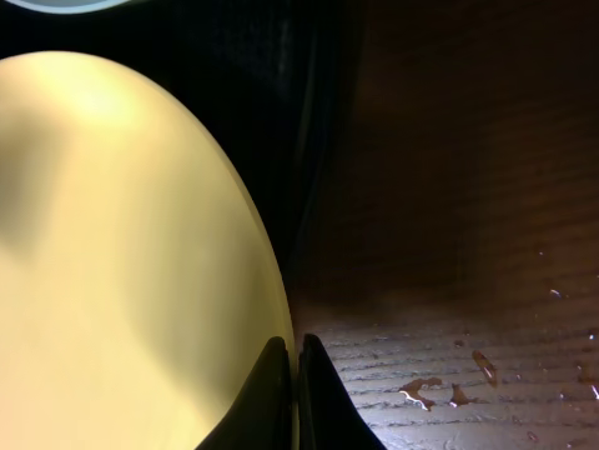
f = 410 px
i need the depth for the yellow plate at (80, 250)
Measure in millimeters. ~123 millimeters
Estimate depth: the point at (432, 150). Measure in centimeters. ~12.6 centimeters
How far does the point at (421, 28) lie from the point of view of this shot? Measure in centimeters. ~12.6 centimeters
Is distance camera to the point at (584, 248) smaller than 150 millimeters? yes
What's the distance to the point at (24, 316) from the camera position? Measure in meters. ~0.129 meters
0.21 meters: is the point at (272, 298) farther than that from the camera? no
